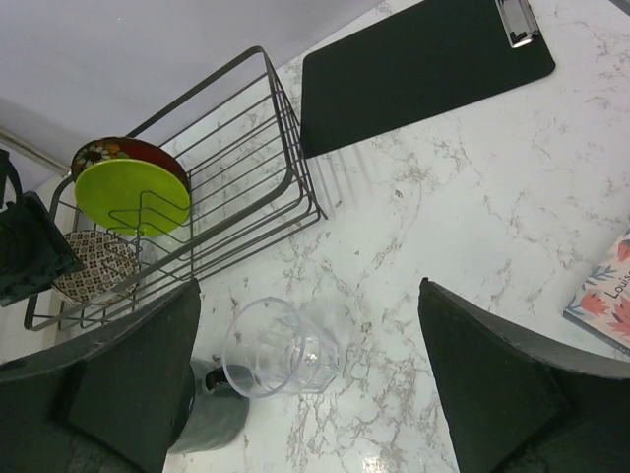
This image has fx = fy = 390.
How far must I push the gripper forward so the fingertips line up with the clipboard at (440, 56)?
15.9 inches
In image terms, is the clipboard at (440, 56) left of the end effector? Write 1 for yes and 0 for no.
0
